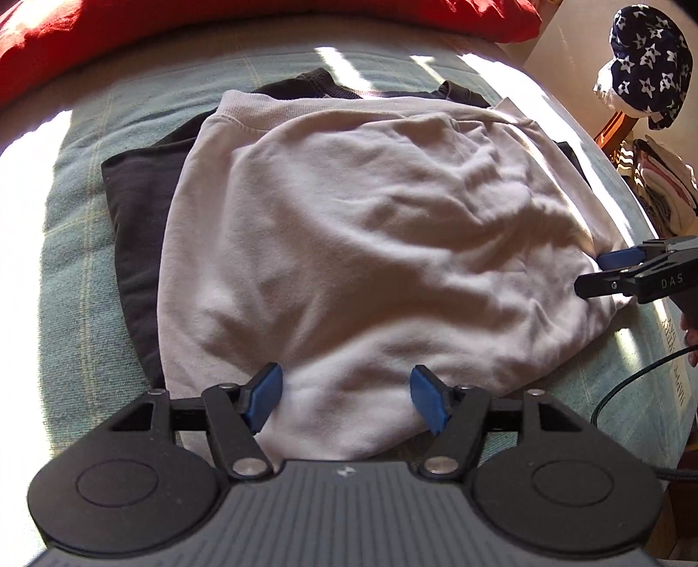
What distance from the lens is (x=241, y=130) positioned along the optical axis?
7.67 inches

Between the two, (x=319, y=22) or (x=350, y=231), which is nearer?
(x=350, y=231)

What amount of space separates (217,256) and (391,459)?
0.14m

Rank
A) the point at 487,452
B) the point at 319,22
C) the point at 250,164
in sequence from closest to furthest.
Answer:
the point at 487,452, the point at 250,164, the point at 319,22

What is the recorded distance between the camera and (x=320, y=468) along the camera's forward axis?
59 mm

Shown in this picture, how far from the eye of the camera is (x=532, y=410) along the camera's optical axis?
76 millimetres

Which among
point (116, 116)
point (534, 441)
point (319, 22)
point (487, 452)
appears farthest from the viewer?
point (319, 22)

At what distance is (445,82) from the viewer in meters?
0.30

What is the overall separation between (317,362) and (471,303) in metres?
0.09

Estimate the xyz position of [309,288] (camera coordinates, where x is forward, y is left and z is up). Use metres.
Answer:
(0.165, 0.019, 0.003)

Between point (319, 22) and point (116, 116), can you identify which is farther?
point (319, 22)

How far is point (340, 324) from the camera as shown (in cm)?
16.5

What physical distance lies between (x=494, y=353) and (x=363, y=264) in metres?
0.09

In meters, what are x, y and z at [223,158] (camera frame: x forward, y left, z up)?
(0.183, 0.078, 0.086)

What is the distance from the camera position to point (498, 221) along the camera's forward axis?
19.5cm

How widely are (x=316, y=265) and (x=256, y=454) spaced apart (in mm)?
116

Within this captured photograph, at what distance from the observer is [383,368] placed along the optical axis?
16.0cm

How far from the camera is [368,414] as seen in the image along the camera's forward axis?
155 millimetres

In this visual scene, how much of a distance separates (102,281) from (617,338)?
0.41m

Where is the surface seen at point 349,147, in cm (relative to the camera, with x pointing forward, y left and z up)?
(19.9, -0.2, 9.7)

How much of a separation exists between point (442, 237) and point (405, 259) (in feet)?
0.11

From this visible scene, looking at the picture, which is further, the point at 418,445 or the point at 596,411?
the point at 596,411

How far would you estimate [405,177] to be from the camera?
19.3cm
